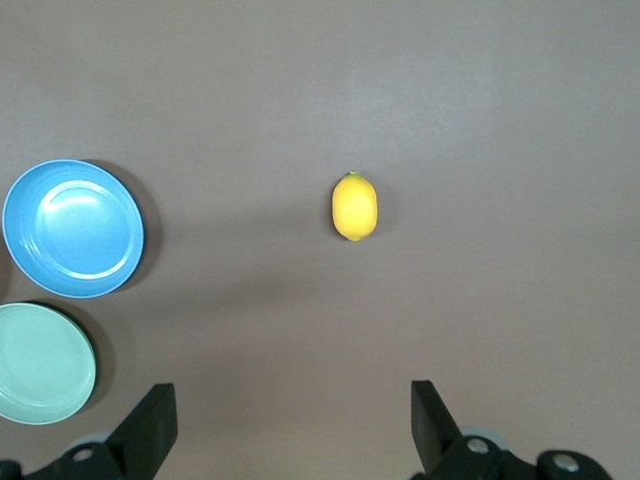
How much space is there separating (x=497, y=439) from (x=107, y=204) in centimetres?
69.2

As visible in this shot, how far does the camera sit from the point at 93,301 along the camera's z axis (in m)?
0.60

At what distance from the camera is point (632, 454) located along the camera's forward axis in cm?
62.7

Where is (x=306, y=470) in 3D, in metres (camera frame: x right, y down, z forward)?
(-0.022, 0.373, 0.643)

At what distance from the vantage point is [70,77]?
0.54m

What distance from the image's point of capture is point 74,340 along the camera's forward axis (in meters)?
0.60

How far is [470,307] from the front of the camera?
58.9cm

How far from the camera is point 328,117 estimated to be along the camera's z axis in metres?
0.55

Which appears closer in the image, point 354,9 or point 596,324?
point 354,9

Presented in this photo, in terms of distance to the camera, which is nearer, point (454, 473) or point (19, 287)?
point (454, 473)

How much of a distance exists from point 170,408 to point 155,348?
1.697ft

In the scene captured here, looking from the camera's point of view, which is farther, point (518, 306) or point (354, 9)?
point (518, 306)

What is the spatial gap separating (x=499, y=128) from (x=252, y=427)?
22.75 inches

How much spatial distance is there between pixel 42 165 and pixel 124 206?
0.380 feet

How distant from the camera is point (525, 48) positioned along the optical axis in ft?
1.72

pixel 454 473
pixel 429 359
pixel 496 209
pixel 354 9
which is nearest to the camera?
pixel 454 473

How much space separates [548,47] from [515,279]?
31.8cm

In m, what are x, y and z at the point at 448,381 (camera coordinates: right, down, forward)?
(0.197, 0.217, 0.611)

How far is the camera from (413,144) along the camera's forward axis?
1.800 ft

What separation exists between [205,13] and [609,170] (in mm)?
589

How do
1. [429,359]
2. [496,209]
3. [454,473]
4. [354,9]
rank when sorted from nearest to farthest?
[454,473] < [354,9] < [496,209] < [429,359]

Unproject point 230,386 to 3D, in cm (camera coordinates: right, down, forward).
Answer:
(-14.0, 22.7, 61.9)

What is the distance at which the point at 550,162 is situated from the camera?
1.801 ft
